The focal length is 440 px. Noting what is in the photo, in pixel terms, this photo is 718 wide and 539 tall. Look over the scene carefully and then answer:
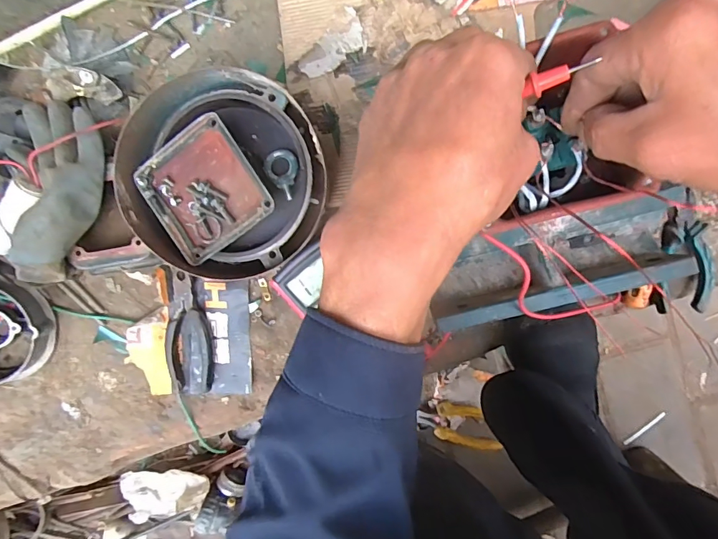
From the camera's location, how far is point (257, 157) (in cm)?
44.8

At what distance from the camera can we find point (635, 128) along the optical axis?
7.66 inches

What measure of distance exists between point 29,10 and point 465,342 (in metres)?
0.609

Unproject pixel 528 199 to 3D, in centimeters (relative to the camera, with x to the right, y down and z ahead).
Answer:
(10.2, -4.2, 26.4)

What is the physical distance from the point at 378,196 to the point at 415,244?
0.028m

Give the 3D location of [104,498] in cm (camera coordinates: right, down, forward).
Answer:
(-42.4, 38.2, 73.0)

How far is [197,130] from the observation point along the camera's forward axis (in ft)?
1.381

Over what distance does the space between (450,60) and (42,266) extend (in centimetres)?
45.6

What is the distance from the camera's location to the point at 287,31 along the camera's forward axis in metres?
0.480

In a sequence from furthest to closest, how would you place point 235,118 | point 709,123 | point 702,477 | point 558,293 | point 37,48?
1. point 702,477
2. point 37,48
3. point 235,118
4. point 558,293
5. point 709,123

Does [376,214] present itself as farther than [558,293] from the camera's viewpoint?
No

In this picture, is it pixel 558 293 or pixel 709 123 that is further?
pixel 558 293

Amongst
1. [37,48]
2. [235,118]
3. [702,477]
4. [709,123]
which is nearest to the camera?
[709,123]

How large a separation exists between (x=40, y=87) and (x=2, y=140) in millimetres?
79

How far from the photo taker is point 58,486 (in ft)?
1.920

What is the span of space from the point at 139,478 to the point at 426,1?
30.31 inches

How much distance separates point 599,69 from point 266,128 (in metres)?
0.314

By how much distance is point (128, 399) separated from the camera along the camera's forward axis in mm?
551

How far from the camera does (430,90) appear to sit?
188 millimetres

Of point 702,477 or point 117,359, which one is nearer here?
point 117,359

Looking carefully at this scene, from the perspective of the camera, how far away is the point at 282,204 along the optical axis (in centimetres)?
44.0

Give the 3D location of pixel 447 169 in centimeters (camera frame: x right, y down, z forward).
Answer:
(3.5, -4.0, 17.3)

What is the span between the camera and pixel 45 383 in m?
0.542
